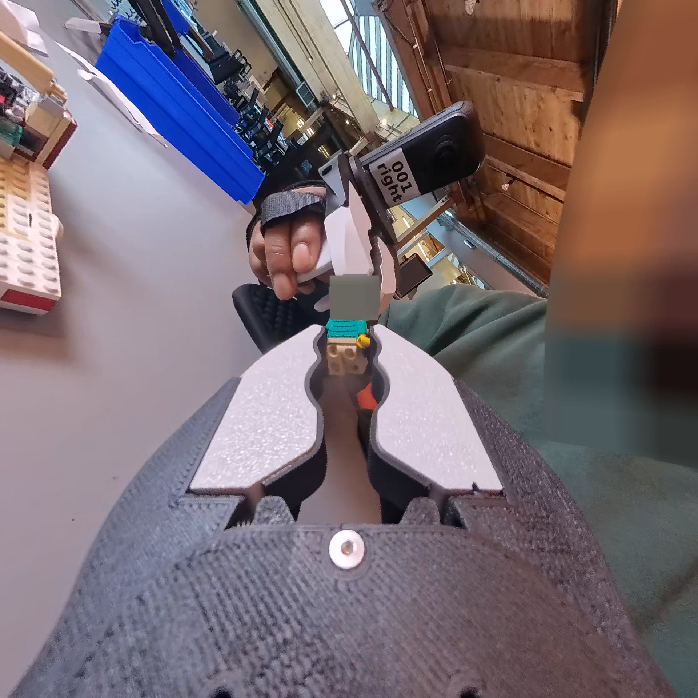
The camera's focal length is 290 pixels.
From where the picture was taken, the spot at (421,0) is about 3.9 metres away.
In this image, the depth of the spot at (553,135) is roughly 3.6 metres.
Measured from the camera, the spot at (129,293) is 0.2 metres away.
The photo places the spot at (312,387) at a depth of 0.1 metres.
In this image, the depth of the spot at (285,356) is roughly 0.1 metres.
Measured in 3D, the distance from the spot at (538,80) to the spot at (421,0) is 2.3 metres.
